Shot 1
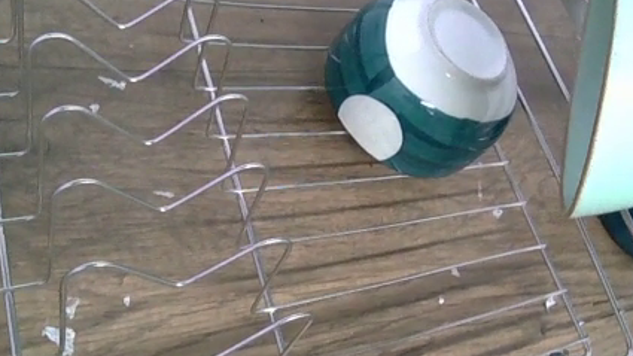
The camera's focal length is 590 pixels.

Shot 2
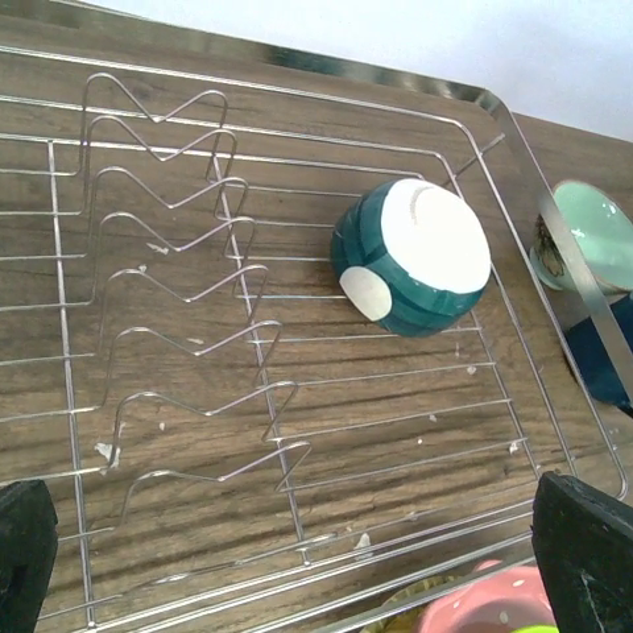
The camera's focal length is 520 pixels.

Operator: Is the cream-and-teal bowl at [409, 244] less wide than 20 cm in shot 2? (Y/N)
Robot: Y
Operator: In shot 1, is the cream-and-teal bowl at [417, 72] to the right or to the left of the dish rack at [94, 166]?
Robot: Right
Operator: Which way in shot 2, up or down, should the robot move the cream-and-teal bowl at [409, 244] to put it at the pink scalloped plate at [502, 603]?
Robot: Down
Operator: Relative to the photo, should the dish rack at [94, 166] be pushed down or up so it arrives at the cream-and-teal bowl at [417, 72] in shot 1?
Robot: Up
